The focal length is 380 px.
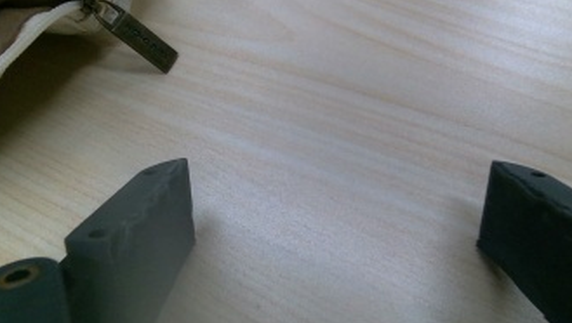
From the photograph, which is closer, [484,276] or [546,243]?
[546,243]

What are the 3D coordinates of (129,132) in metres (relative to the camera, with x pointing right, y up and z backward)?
(-0.051, 0.009, -0.125)

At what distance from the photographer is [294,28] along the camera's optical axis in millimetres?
146

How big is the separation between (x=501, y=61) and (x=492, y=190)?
0.07m

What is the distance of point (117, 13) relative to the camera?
0.12m

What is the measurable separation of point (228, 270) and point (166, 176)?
37mm

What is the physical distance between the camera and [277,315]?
0.10 metres

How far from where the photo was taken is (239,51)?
0.462 feet

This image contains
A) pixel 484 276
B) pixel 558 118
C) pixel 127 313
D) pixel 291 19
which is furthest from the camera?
pixel 291 19

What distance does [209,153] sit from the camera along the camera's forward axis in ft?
0.40

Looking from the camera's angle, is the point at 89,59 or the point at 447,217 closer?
the point at 447,217

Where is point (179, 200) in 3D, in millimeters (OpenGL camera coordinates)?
(-23, -9, -84)

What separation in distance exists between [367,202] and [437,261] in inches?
0.98

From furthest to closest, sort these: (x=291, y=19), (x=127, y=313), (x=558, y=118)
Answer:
(x=291, y=19) → (x=558, y=118) → (x=127, y=313)

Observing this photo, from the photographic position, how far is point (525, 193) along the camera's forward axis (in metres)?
0.07

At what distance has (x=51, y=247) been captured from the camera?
0.11 metres

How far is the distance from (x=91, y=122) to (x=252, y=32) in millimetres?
66

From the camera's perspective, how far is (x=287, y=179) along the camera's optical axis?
115mm

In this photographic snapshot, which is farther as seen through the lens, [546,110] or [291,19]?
[291,19]

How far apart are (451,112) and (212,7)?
0.329 feet

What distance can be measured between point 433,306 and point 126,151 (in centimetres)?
10.1

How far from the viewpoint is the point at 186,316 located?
0.321 feet

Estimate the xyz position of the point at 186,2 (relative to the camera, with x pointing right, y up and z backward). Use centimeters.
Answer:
(-4.0, 6.5, -15.5)
